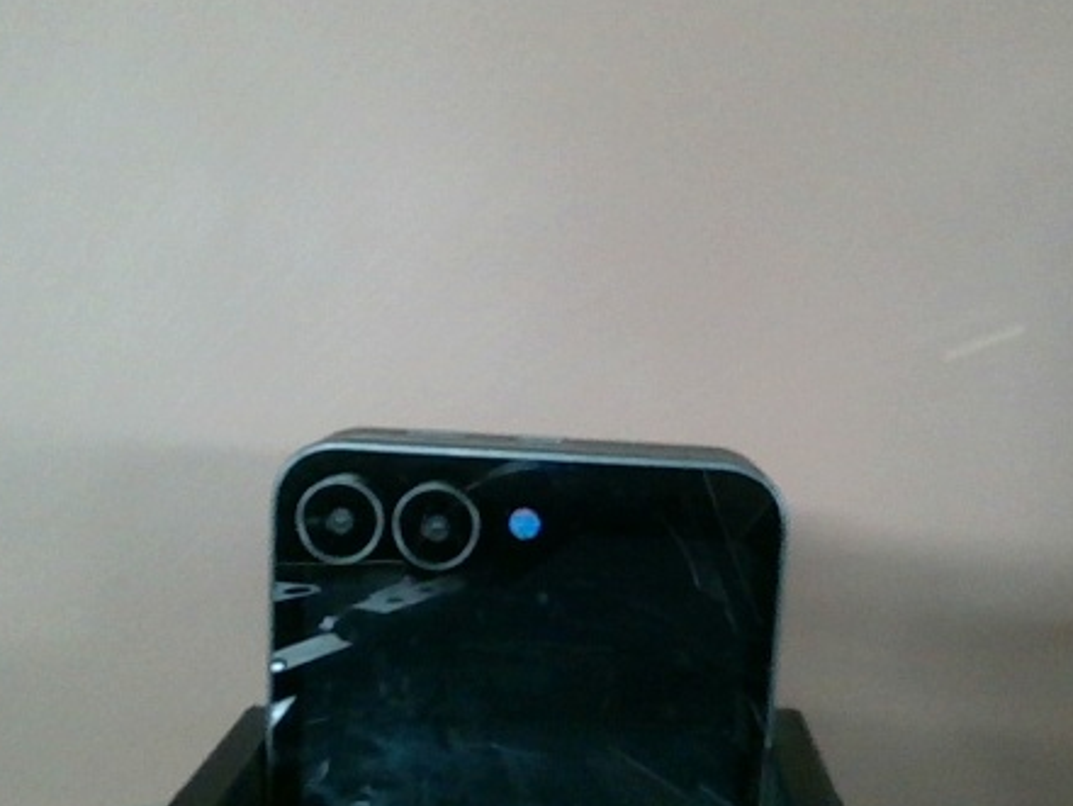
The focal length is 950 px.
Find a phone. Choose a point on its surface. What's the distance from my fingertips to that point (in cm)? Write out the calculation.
Where the fingertips would meet: pixel (530, 746), depth ≈ 16.4 cm
Phone: pixel (524, 668), depth ≈ 13.4 cm
Ahead = object depth − fingertip depth = 13.4 − 16.4 = -3.0 cm
Right of the fingertips ≈ 0.1 cm
Down from the fingertips ≈ -2.2 cm
Distance = √(ahead² + right² + down²) = √((-3.0)² + 0.1² + (-2.2)²) = 3.7 cm
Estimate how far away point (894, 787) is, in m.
0.24
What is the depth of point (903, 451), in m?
0.24
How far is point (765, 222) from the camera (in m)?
0.24
